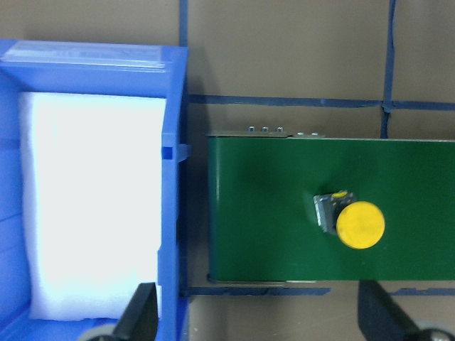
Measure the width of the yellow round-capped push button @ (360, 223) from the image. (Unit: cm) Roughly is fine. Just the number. 4
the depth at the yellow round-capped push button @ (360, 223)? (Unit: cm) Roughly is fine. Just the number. 28
